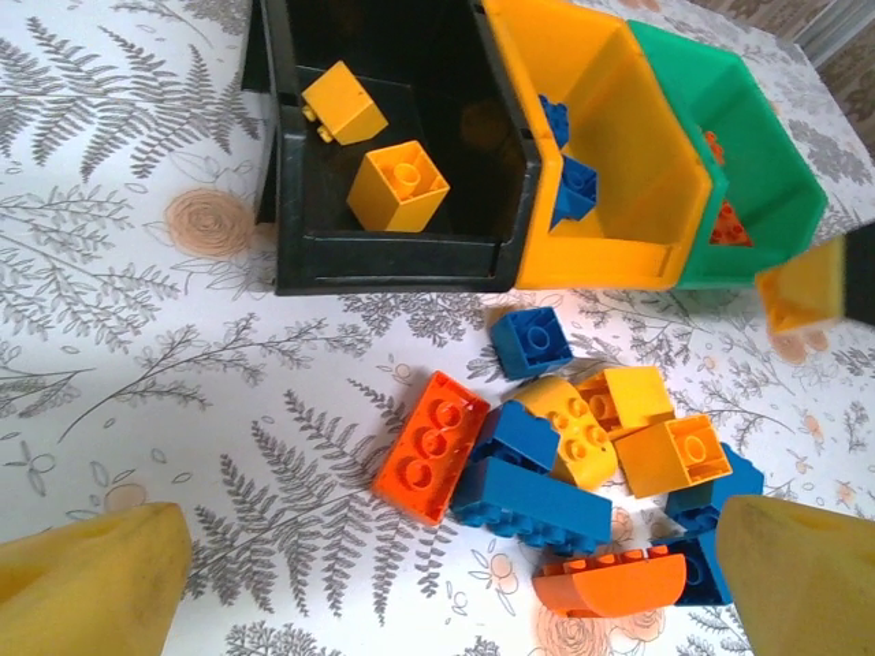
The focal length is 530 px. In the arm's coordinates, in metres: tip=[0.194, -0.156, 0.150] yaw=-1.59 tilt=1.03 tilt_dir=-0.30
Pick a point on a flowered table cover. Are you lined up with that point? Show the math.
Flowered table cover: pixel (162, 381)
Where the gripper would land, going straight down: (300, 581)
Gap right in the picture ≈ -0.064 m
Gap up in the picture ≈ 0.072 m
Picture right, in the arm's axes = (cos(yaw), sin(yaw)) = (cos(-1.59), sin(-1.59)) = (-0.019, -1.000)
Picture up, in the arm's axes = (-sin(yaw), cos(yaw)) = (1.000, -0.019)
Move = gap right × picture right + gap up × picture up = -0.064 × (-0.019, -1.000) + 0.072 × (1.000, -0.019) = (0.073, 0.063) m
New position = tip + move = (0.194, -0.156) + (0.073, 0.063) = (0.267, -0.093) m
Distance to move = √(0.073² + 0.063²) = 0.096 m
Lined up (within 0.02 m)? 0.096 ≥ 0.02, so no
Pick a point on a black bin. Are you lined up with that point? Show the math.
Black bin: pixel (424, 55)
Where the gripper would land, going straight down: (300, 581)
Gap right in the picture ≈ 0.033 m
Gap up in the picture ≈ 0.299 m
Picture right, in the arm's axes = (cos(yaw), sin(yaw)) = (cos(-1.59), sin(-1.59)) = (-0.019, -1.000)
Picture up, in the arm's axes = (-sin(yaw), cos(yaw)) = (1.000, -0.019)
Move = gap right × picture right + gap up × picture up = 0.033 × (-0.019, -1.000) + 0.299 × (1.000, -0.019) = (0.298, -0.039) m
New position = tip + move = (0.194, -0.156) + (0.298, -0.039) = (0.492, -0.195) m
Distance to move = √(0.298² + (-0.039)²) = 0.301 m
Lined up (within 0.02 m)? 0.301 ≥ 0.02, so no
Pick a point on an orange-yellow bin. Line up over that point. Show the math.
Orange-yellow bin: pixel (569, 53)
Where the gripper would land, going straight down: (300, 581)
Gap right in the picture ≈ 0.128 m
Gap up in the picture ≈ 0.323 m
Picture right, in the arm's axes = (cos(yaw), sin(yaw)) = (cos(-1.59), sin(-1.59)) = (-0.019, -1.000)
Picture up, in the arm's axes = (-sin(yaw), cos(yaw)) = (1.000, -0.019)
Move = gap right × picture right + gap up × picture up = 0.128 × (-0.019, -1.000) + 0.323 × (1.000, -0.019) = (0.321, -0.134) m
New position = tip + move = (0.194, -0.156) + (0.321, -0.134) = (0.515, -0.290) m
Distance to move = √(0.321² + (-0.134)²) = 0.348 m
Lined up to begin with (within 0.02 m)? 0.348 ≥ 0.02, so no
